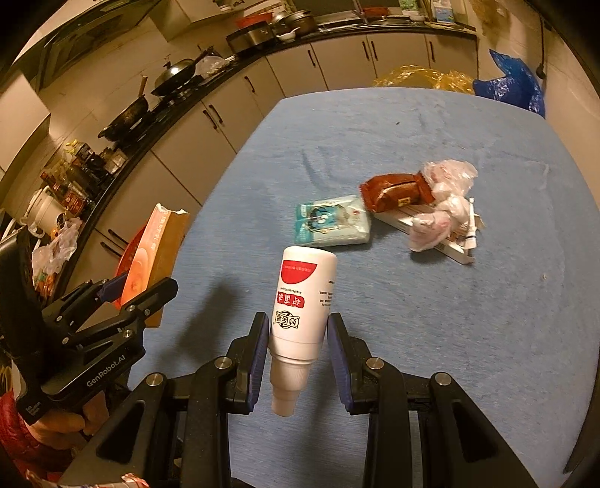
I'm about to grab the white bottle at [307, 275]. How wide is it?
Options: 150 mm | 26 mm | 47 mm | 84 mm
26 mm
From where this photo was taken, how far away is the white bottle at [307, 275]?
Options: 421 mm | 171 mm | 268 mm | 109 mm
109 mm
